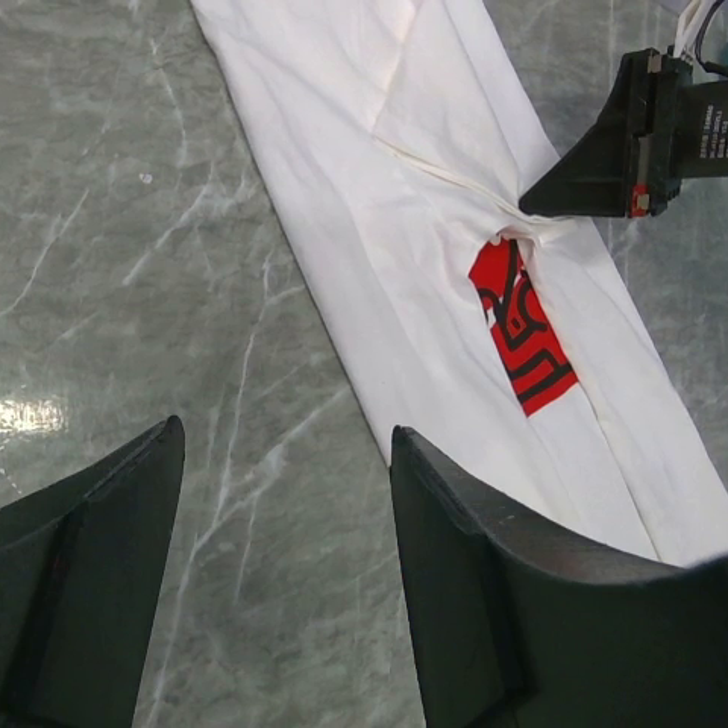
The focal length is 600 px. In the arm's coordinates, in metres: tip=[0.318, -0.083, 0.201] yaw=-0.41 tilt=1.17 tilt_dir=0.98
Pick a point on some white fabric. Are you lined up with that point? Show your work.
White fabric: at (396, 137)
Going straight down, the gripper lands at: (158, 479)
Gap right in the image ≈ 0.142 m
Gap up in the image ≈ 0.240 m
Image right, in the arm's axes = (cos(yaw), sin(yaw)) = (cos(-0.41), sin(-0.41)) = (0.917, -0.399)
Image up, in the arm's axes = (-sin(yaw), cos(yaw)) = (0.399, 0.917)
Move = gap right × image right + gap up × image up = 0.142 × (0.917, -0.399) + 0.240 × (0.399, 0.917) = (0.226, 0.163) m
Target = tip + move = (0.318, -0.083) + (0.226, 0.163) = (0.544, 0.080) m
Distance to move = √(0.226² + 0.163²) = 0.279 m
Lined up (within 0.02 m)? 0.279 ≥ 0.02, so no
